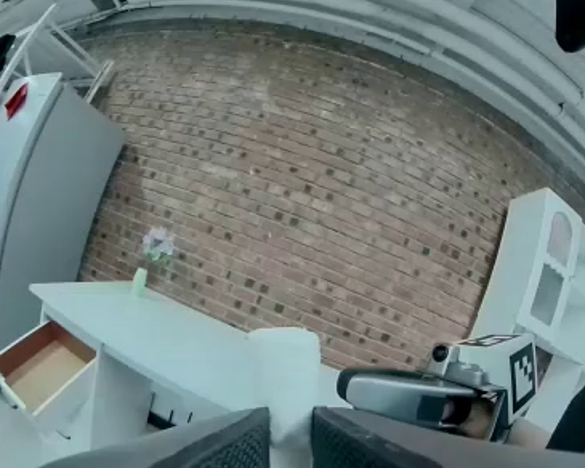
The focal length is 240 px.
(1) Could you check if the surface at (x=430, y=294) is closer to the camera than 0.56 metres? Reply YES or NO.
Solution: NO.
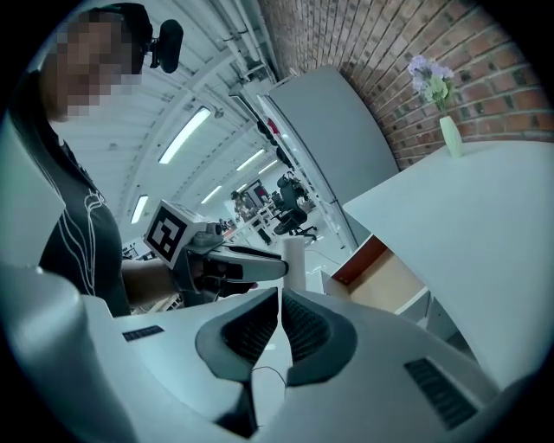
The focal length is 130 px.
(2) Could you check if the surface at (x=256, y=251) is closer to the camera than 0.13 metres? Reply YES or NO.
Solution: NO.
